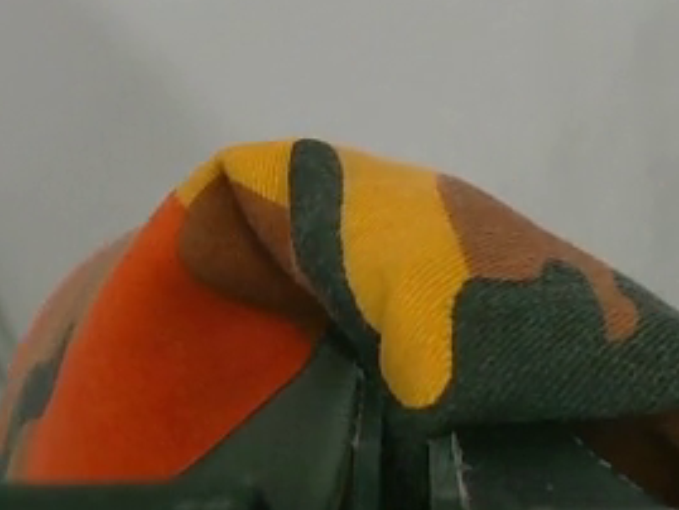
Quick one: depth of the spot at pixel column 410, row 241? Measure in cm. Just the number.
11.4
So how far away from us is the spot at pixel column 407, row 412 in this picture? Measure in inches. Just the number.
3.7
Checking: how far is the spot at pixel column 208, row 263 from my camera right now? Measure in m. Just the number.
0.139
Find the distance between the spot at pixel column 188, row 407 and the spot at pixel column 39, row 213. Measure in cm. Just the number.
70.7
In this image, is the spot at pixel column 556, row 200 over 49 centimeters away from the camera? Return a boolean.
True
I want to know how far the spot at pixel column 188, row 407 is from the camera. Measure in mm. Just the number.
140
